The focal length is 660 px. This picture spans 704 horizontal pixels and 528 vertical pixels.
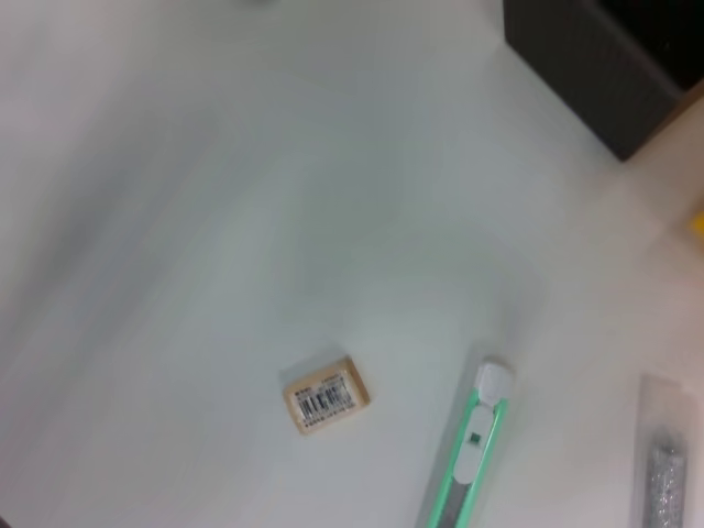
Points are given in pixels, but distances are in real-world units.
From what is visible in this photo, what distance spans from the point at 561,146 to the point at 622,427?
115 millimetres

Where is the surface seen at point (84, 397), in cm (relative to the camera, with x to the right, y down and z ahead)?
(-13.1, 6.3, 32.1)

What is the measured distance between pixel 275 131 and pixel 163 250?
77mm

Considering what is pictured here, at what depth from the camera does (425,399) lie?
0.936 feet

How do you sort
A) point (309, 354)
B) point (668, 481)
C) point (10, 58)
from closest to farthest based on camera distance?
point (668, 481)
point (309, 354)
point (10, 58)

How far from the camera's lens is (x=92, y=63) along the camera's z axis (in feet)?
1.07

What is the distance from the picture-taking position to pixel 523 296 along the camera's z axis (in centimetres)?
27.7

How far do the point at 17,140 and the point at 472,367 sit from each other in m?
0.25

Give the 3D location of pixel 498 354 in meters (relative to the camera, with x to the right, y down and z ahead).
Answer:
(0.058, 0.038, 0.279)

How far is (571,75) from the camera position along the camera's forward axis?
0.806 ft

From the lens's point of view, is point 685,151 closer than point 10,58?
Yes

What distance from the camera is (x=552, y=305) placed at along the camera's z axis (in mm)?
274

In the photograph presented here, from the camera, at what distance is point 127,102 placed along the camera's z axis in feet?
1.05

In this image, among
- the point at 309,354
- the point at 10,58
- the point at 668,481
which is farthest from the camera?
the point at 10,58

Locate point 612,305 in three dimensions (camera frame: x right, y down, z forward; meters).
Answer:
(0.102, 0.016, 0.269)

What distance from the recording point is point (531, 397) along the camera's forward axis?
27.6 centimetres

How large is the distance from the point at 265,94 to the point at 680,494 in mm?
239

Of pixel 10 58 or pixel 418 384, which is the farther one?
pixel 10 58

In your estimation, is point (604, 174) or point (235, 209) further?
point (235, 209)

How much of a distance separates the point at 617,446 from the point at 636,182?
10.6cm

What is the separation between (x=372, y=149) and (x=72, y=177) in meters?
0.15

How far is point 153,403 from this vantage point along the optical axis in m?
0.31

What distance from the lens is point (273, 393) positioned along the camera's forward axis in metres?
0.30
